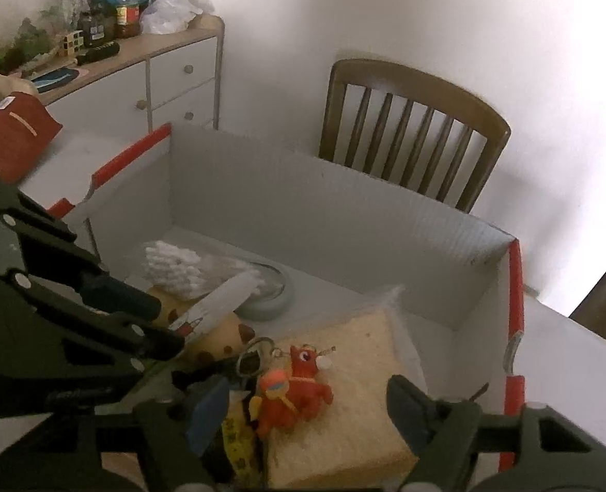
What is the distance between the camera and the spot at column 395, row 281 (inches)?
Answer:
11.6
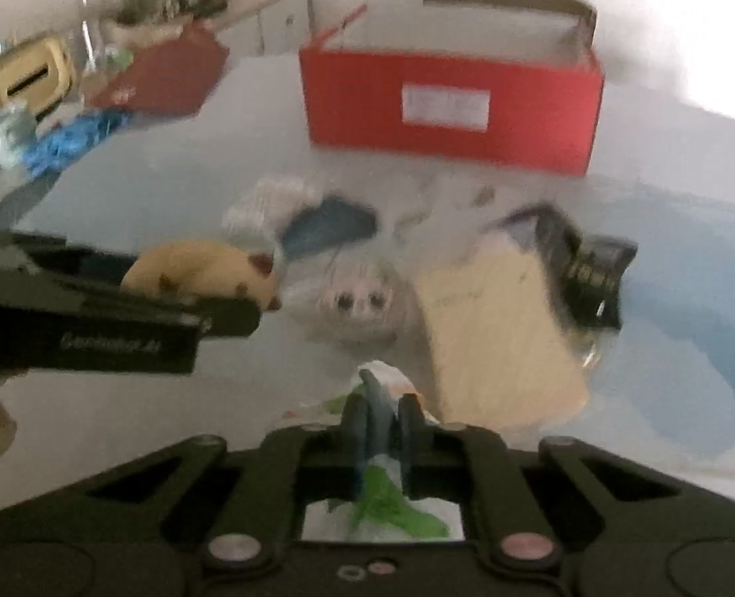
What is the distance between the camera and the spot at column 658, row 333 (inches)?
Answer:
11.7
